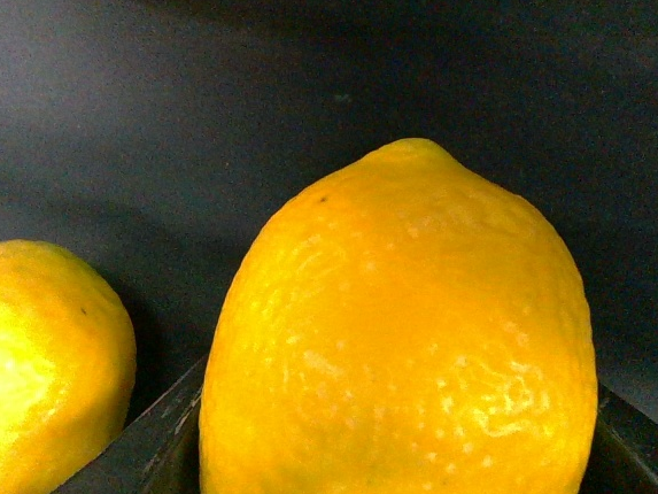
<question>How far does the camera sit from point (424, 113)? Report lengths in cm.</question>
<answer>The camera is separated from point (424, 113) by 12.7 cm.</answer>
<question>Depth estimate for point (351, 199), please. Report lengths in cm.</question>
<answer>Looking through the camera, point (351, 199) is about 6.9 cm away.</answer>
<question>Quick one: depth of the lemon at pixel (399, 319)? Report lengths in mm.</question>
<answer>Relative to the camera, the lemon at pixel (399, 319) sits at a depth of 59 mm.</answer>
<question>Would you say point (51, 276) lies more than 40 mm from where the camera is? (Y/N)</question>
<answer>Y.</answer>
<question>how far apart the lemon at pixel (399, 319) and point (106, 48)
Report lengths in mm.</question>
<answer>The 3D distance between the lemon at pixel (399, 319) and point (106, 48) comes to 126 mm.</answer>
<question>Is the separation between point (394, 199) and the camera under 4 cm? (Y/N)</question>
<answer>N.</answer>
